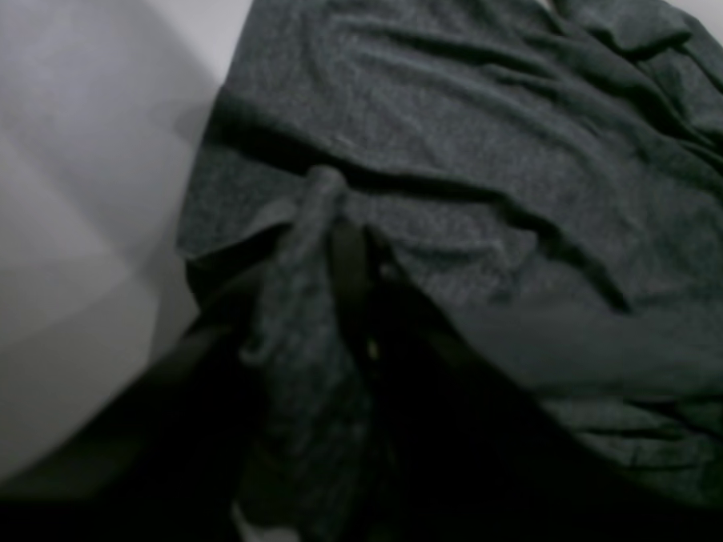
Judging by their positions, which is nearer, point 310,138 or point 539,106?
point 310,138

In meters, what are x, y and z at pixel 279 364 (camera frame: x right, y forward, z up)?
(-0.017, 0.088, -0.019)

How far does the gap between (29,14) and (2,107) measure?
0.055 m

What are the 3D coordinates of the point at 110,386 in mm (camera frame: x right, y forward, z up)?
(-115, 188, -53)

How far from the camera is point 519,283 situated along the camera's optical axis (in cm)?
27.8

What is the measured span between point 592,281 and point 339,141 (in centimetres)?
19.4

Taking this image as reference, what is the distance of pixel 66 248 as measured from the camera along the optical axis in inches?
7.60

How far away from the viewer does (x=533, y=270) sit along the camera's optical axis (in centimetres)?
28.7

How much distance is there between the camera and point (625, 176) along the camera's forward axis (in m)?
0.337

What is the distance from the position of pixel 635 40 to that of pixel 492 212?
0.680 feet

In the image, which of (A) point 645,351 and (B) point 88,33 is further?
(A) point 645,351

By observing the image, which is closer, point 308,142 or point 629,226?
point 308,142

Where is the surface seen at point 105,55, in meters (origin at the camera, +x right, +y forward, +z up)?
(-0.135, 0.218, 0.113)

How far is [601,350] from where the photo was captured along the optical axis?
277 millimetres

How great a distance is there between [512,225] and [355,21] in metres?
0.163

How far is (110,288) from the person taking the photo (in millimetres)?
196

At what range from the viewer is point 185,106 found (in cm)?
22.8

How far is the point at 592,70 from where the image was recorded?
0.338m

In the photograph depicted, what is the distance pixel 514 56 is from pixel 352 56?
0.384 feet

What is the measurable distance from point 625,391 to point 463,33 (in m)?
0.252

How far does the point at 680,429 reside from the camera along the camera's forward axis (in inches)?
11.06
